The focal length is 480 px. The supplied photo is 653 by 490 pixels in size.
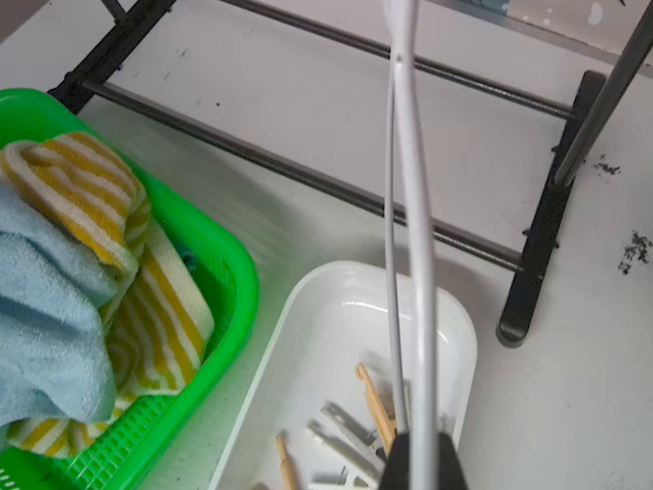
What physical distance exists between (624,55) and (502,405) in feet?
0.946

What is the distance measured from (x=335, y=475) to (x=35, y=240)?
28.2cm

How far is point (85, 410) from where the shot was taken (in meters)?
0.390

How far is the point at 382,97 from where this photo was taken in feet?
1.836

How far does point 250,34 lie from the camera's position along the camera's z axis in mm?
637

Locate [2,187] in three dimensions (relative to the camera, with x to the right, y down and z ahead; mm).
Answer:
(-219, -42, 383)

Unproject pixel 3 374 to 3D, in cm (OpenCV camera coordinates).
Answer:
(-22.5, 8.3, 41.4)

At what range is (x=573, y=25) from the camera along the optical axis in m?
0.554

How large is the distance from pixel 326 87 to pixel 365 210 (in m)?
0.169

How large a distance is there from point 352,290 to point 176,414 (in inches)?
6.37

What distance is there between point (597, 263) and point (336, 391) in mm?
276

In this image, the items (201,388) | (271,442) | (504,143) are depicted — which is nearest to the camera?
(201,388)

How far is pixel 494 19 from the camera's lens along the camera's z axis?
0.595 meters

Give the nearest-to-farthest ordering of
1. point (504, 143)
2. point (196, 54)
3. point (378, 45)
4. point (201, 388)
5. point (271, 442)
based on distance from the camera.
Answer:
1. point (201, 388)
2. point (271, 442)
3. point (504, 143)
4. point (378, 45)
5. point (196, 54)

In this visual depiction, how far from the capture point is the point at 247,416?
40.2 centimetres

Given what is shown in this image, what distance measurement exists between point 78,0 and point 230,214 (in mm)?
417

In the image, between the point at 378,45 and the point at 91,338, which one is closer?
the point at 91,338

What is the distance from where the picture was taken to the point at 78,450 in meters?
0.470

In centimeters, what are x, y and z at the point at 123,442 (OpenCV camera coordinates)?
(-16.4, 15.2, 47.3)

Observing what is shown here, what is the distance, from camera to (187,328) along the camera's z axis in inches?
18.22

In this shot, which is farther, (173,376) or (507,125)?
(507,125)

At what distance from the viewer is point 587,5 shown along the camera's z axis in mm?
521

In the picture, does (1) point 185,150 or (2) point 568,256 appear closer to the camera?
(2) point 568,256
